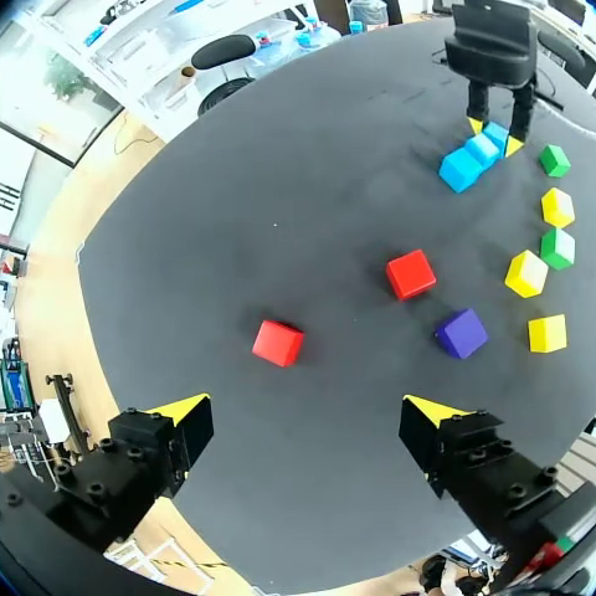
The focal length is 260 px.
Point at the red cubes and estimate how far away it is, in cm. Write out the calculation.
Pixel: (410, 273)
Edges: (401, 256), (419, 295)
Size in the image = sqrt((419 - 401)^2 + (295 - 256)^2) = 43 px
Real size ≈ 3.3 cm
Depth = focal length * real size / size in the image = 260 * 3.3 / 43 = 20.0 cm
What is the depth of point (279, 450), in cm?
22.5
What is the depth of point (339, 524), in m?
0.199
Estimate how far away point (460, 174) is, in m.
0.192
